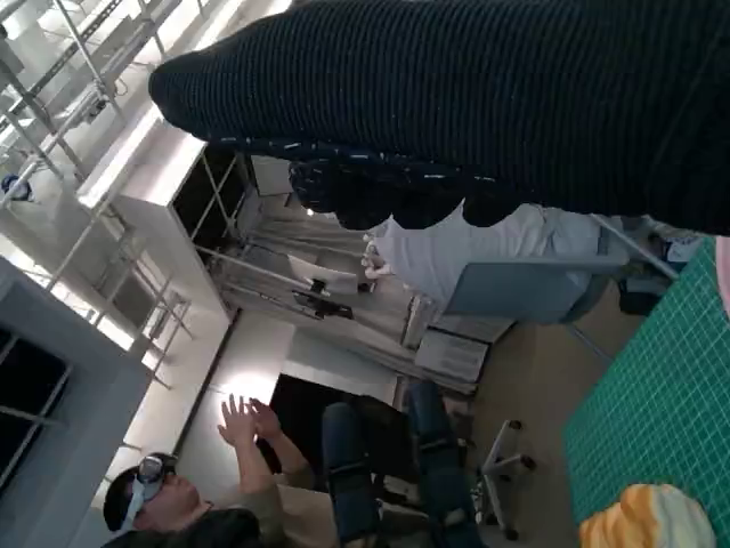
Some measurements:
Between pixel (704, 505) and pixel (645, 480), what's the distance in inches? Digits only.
3.0

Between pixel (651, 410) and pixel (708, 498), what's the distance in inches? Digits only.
4.2

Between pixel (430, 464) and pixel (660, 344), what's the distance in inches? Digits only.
17.3

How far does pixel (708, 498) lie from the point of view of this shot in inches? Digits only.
14.8

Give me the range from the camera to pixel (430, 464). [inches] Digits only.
6.3

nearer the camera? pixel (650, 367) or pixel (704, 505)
pixel (704, 505)

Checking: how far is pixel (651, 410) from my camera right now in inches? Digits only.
18.6

